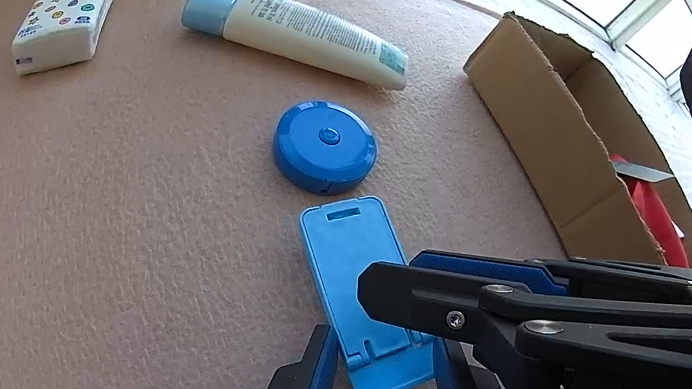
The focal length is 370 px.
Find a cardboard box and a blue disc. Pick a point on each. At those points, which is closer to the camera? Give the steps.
Cardboard box: pixel (556, 104), depth: about 20.6 cm
Blue disc: pixel (323, 146), depth: about 16.1 cm
Comparison: 16.1 < 20.6
Answer: blue disc
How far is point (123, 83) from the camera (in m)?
0.141
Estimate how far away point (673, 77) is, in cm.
108.8
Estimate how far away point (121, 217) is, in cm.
12.0
